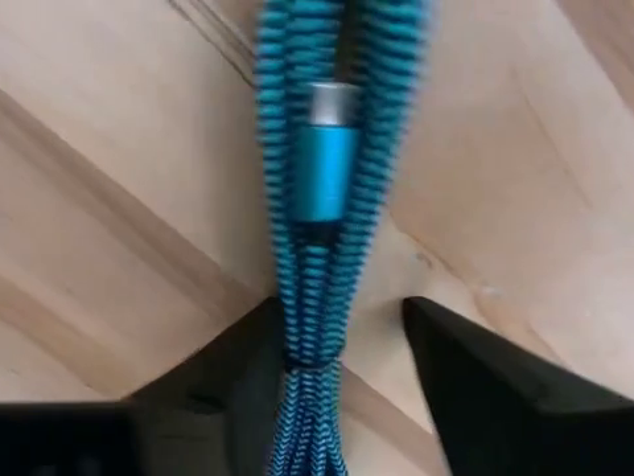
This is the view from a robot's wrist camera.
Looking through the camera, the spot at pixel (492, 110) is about 8.5 cm away.
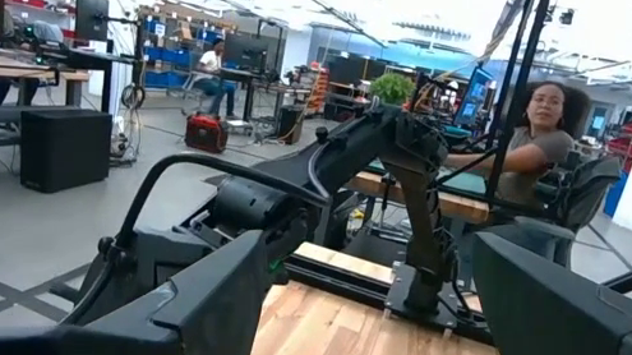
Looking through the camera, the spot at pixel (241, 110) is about 565.9 cm away.
